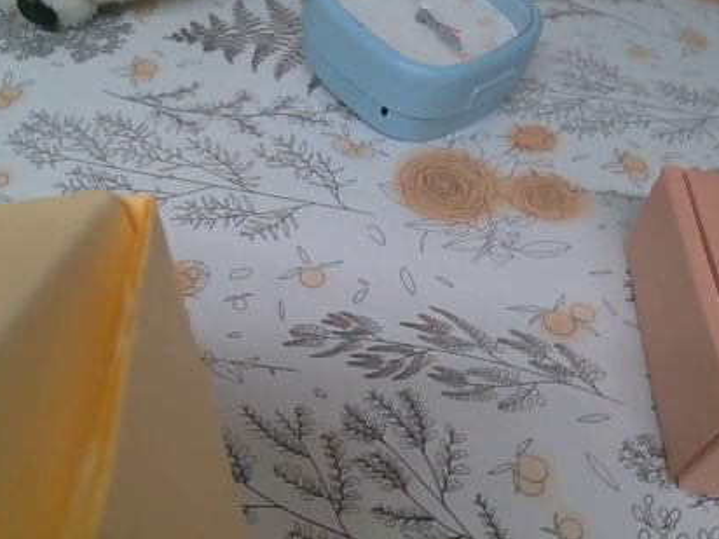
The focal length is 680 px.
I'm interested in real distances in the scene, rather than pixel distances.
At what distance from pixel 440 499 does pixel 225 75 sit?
222 millimetres

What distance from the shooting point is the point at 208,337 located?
0.742ft

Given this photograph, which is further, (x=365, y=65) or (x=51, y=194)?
(x=365, y=65)

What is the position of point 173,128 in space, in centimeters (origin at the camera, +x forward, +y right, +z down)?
(29.7, -8.1, -6.1)

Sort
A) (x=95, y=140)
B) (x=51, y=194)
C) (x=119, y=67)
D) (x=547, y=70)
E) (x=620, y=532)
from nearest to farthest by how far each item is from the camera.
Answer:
(x=620, y=532) → (x=51, y=194) → (x=95, y=140) → (x=119, y=67) → (x=547, y=70)

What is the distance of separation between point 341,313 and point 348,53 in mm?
117

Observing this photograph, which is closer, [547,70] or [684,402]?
[684,402]

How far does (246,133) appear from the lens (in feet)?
0.981

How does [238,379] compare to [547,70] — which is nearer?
[238,379]

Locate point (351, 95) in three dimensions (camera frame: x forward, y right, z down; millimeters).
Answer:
(305, -4, -76)

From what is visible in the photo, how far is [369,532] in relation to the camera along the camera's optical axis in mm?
187

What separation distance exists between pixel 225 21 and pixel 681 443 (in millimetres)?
289

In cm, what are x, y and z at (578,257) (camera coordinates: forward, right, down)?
(27.0, 8.5, -0.4)

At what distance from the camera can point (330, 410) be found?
0.696ft

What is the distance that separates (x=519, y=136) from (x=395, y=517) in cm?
19.2

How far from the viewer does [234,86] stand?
12.64 inches

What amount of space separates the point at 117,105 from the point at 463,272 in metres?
0.170

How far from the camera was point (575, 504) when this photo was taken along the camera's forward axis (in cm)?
20.0

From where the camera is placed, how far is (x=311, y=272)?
9.82 inches

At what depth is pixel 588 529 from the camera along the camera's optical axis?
0.196m

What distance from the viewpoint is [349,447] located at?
0.205m

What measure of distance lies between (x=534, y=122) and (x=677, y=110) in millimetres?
78

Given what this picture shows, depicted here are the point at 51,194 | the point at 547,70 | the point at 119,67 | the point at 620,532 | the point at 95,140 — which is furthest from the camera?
the point at 547,70
